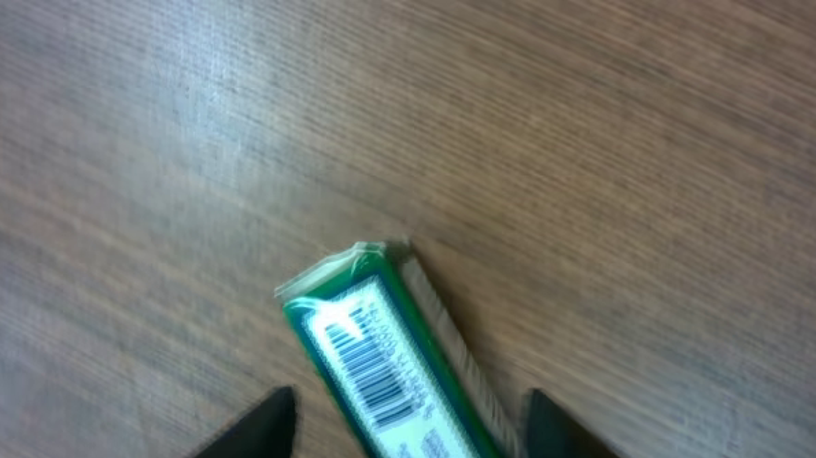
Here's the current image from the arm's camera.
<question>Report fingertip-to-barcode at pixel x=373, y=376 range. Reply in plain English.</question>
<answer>The gap is 1.1 centimetres.</answer>
